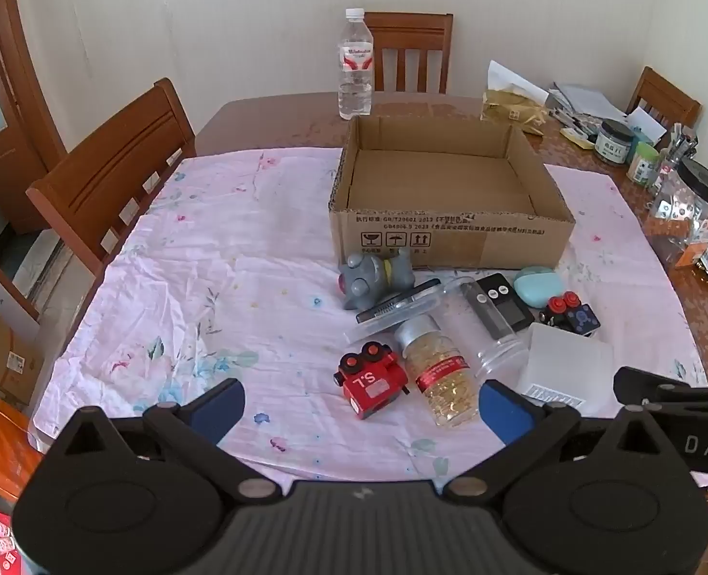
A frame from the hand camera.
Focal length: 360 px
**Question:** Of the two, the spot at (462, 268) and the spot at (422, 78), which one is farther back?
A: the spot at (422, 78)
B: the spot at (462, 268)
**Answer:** A: the spot at (422, 78)

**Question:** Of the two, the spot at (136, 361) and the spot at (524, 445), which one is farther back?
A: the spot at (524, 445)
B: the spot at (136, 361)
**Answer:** B: the spot at (136, 361)

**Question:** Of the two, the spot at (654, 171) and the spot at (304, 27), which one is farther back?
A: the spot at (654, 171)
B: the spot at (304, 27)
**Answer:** B: the spot at (304, 27)

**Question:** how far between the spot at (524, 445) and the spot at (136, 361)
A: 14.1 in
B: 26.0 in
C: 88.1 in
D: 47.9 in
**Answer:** A: 14.1 in

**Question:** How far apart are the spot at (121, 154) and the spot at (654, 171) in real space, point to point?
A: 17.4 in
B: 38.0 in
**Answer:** B: 38.0 in

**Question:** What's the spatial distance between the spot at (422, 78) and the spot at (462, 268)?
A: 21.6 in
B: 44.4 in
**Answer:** B: 44.4 in

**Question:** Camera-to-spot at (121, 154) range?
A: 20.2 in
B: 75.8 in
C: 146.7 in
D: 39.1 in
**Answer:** A: 20.2 in

